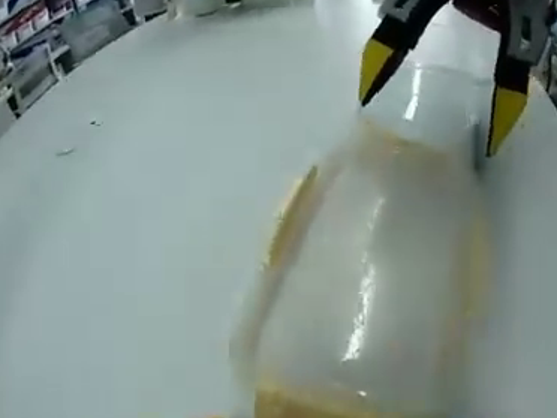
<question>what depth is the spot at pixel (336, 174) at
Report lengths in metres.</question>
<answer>roughly 0.221 m</answer>
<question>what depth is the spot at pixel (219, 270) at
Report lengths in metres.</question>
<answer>roughly 0.184 m</answer>
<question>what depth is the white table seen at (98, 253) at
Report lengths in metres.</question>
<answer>roughly 0.218 m</answer>
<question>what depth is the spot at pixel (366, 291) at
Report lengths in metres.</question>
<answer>roughly 0.157 m</answer>
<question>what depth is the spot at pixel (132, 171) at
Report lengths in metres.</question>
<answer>roughly 0.279 m</answer>
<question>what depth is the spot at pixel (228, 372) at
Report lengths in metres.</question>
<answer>roughly 0.141 m</answer>
